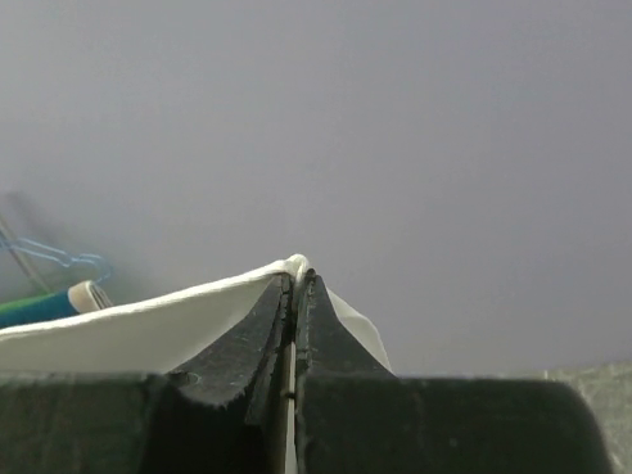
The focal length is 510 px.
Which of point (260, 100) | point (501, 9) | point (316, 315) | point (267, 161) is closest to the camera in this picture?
point (316, 315)

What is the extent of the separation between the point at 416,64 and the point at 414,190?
17.4cm

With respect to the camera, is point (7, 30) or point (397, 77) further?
point (7, 30)

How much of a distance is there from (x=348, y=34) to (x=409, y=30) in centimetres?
7.3

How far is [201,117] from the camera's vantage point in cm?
71.0

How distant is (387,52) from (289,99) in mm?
143

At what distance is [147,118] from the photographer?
726 mm

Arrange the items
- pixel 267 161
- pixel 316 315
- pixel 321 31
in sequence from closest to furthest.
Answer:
pixel 316 315 → pixel 321 31 → pixel 267 161

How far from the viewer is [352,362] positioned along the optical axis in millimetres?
83

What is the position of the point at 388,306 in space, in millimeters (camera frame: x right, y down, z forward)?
(118, 112, 824)

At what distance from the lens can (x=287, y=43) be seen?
0.63 metres

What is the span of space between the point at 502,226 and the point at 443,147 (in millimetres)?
148

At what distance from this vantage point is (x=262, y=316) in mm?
108

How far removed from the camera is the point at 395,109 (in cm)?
65.7

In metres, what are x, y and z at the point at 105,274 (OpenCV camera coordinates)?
(-0.375, 0.066, 0.901)

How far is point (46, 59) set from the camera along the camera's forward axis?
704 mm

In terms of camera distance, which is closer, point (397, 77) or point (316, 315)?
point (316, 315)

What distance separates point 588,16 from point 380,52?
0.781 ft

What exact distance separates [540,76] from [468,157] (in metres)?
0.13

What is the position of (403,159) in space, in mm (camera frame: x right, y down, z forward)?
(120, -106, 690)

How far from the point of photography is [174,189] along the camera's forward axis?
0.78 metres

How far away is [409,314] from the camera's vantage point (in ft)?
2.70

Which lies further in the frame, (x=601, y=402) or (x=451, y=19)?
(x=601, y=402)
